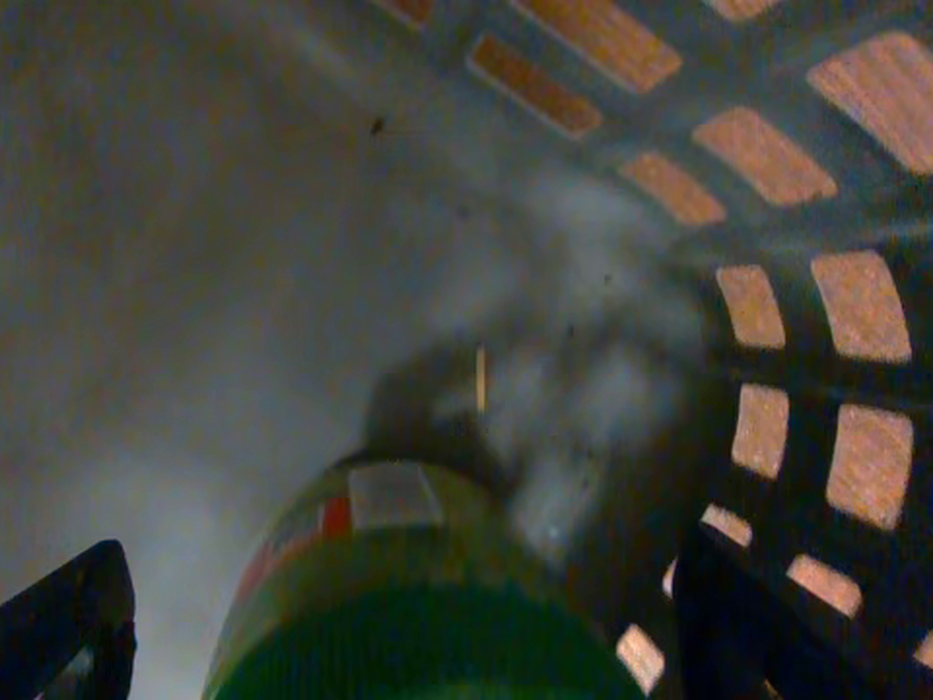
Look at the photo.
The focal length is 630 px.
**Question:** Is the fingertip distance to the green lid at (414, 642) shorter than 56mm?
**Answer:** Yes.

